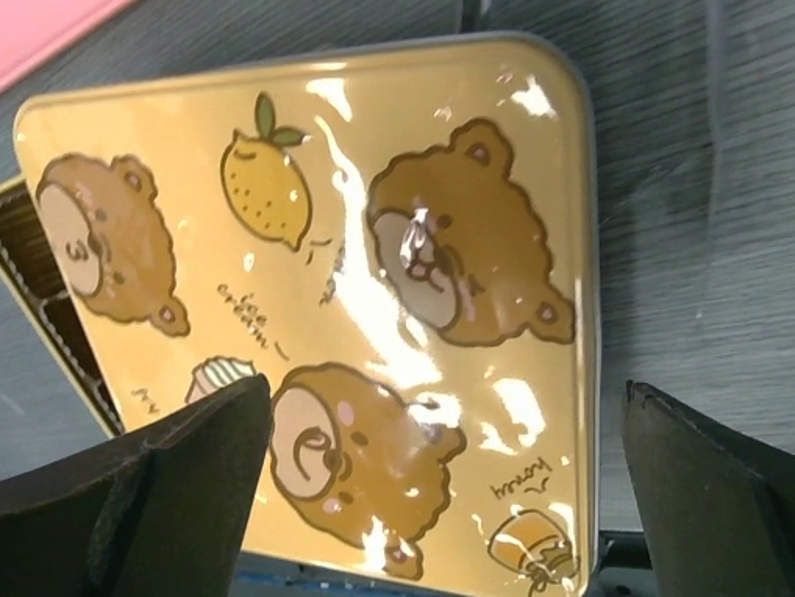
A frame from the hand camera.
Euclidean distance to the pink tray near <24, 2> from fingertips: 251 millimeters
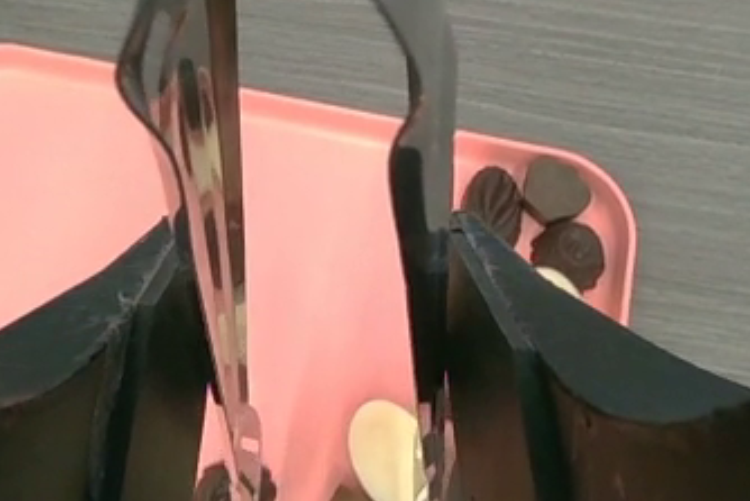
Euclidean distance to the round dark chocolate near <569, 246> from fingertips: 203 millimeters
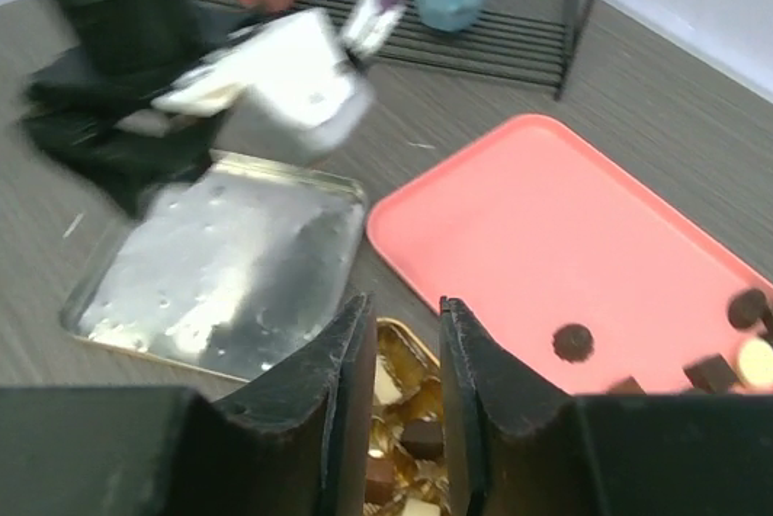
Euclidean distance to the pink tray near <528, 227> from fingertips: 333 millimeters
